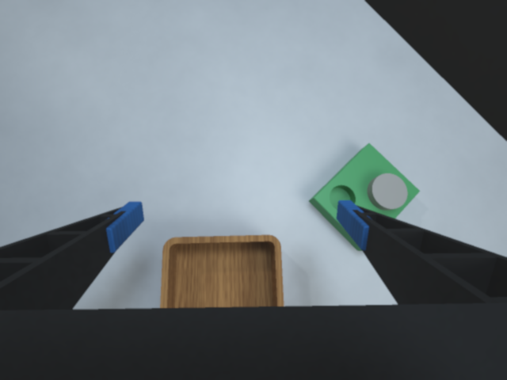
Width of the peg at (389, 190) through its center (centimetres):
3.0
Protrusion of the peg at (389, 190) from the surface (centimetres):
0.8
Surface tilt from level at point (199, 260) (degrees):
0
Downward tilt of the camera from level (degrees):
77
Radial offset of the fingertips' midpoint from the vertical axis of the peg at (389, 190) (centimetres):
12.5
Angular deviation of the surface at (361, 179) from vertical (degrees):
90
